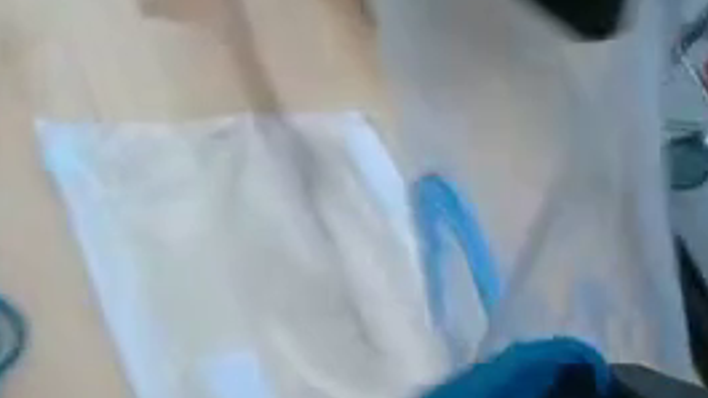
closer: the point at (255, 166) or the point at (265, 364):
point at (265, 364)
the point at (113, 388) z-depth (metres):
0.293
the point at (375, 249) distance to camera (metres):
0.378
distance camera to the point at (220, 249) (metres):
0.344
